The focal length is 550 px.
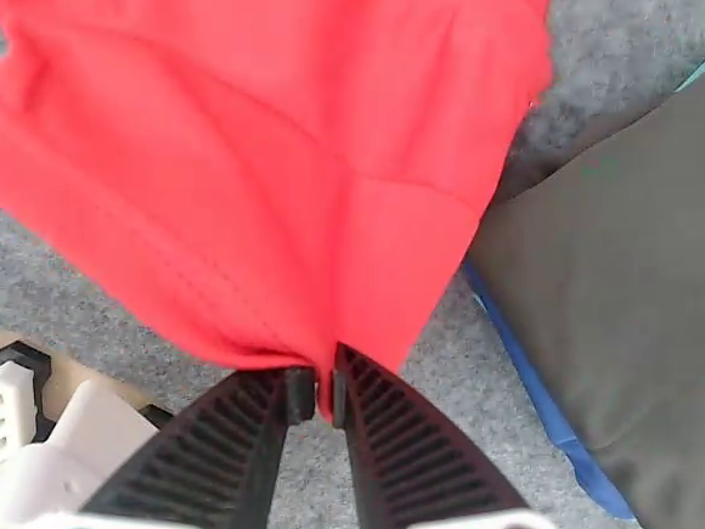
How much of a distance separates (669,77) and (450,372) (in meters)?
0.15

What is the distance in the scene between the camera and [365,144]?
0.18 metres

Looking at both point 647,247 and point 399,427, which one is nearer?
point 399,427

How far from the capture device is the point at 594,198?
0.612 feet

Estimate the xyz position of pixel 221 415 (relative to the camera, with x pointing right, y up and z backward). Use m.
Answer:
(-0.024, -0.028, -0.103)

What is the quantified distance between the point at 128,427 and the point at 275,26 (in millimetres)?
138

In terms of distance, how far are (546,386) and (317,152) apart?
120 millimetres

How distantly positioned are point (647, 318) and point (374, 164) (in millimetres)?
111

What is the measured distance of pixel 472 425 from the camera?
10.05 inches

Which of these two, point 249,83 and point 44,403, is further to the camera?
point 44,403

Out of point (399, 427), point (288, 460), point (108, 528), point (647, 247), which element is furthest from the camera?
point (288, 460)

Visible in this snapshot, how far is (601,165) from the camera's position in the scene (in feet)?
0.61

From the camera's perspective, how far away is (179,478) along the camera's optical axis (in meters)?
0.09

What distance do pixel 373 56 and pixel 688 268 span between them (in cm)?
13.2

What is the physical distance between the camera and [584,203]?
18.7 centimetres

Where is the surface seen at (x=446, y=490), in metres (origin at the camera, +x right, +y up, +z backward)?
(0.015, -0.036, -0.086)

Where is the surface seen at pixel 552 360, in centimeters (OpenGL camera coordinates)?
(7.2, -3.4, -19.6)

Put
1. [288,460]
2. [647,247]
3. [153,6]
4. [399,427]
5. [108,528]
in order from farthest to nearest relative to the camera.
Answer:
[288,460] > [647,247] > [153,6] > [399,427] > [108,528]

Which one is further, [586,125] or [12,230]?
[586,125]

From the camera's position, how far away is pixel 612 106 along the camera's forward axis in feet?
0.74

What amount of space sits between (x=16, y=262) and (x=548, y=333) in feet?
0.63

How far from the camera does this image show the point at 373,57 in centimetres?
17.7

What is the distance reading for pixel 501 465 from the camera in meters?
0.27
